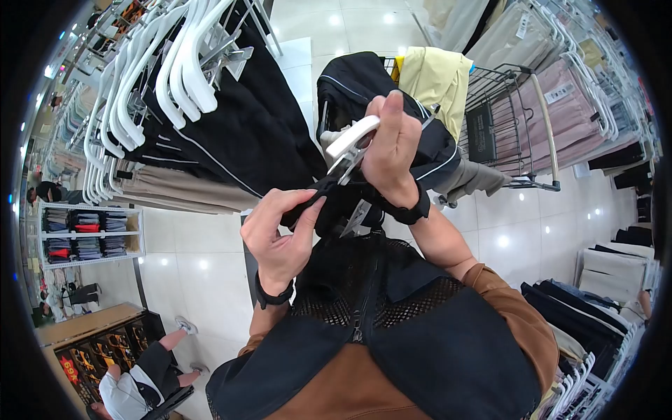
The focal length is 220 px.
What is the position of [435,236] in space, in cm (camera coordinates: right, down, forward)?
(13.8, 3.5, 28.9)

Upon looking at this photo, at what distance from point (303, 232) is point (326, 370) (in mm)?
143

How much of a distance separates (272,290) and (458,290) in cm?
23.6

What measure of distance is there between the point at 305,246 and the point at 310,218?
3.0 cm

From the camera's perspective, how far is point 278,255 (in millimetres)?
208

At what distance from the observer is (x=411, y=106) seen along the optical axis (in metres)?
0.708

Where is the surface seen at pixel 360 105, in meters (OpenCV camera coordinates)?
(0.069, -0.371, 0.684)

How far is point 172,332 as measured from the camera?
4.759 feet

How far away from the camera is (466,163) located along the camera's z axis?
56.5 centimetres

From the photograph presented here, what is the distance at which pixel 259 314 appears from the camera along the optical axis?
0.306 meters

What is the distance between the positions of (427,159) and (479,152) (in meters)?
0.383

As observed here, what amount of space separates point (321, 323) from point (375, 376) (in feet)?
0.341

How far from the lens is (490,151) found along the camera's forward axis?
0.687 meters

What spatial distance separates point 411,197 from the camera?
0.247 metres

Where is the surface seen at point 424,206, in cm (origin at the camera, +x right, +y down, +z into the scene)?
(10.4, -0.6, 25.3)

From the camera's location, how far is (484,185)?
0.605m

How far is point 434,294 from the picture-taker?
0.238m
